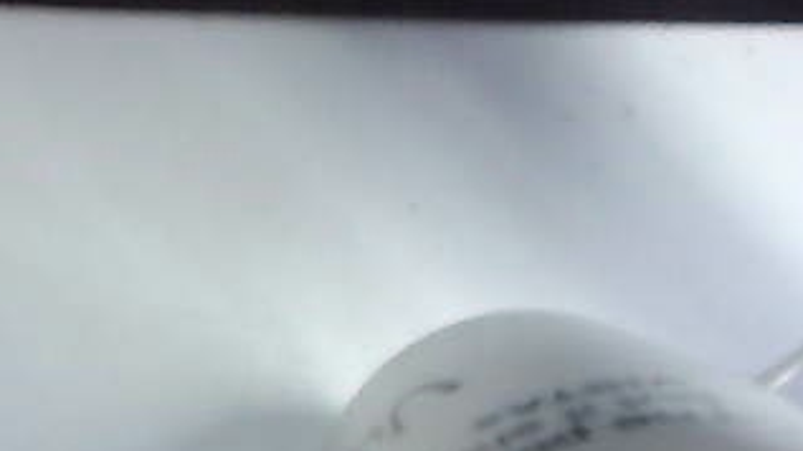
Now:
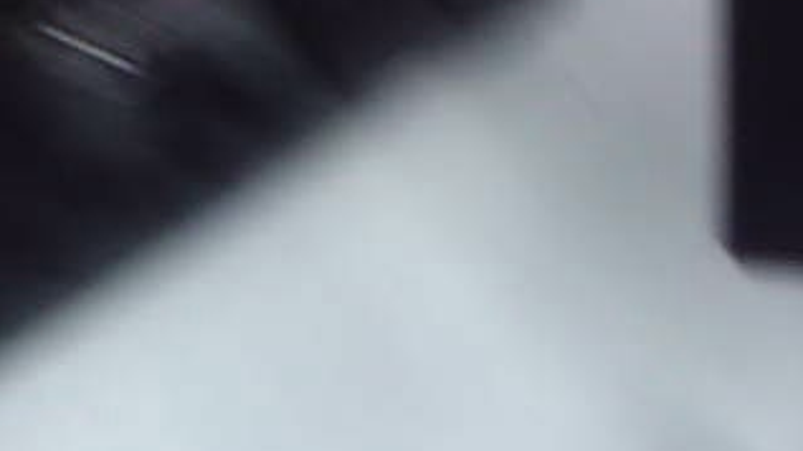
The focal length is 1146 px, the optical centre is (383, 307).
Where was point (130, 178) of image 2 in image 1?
out of view
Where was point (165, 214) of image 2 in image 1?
out of view
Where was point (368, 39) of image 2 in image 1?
out of view
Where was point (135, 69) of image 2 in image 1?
out of view
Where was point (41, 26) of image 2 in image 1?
out of view
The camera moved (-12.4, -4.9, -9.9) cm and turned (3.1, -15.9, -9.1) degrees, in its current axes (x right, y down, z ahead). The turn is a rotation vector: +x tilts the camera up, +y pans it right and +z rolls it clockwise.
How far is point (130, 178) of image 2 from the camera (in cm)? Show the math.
In image 1: out of view, so can't triangulate
Depth by eye: about 30.1 cm
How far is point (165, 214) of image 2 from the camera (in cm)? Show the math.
In image 1: out of view, so can't triangulate
Depth by eye: about 30.2 cm
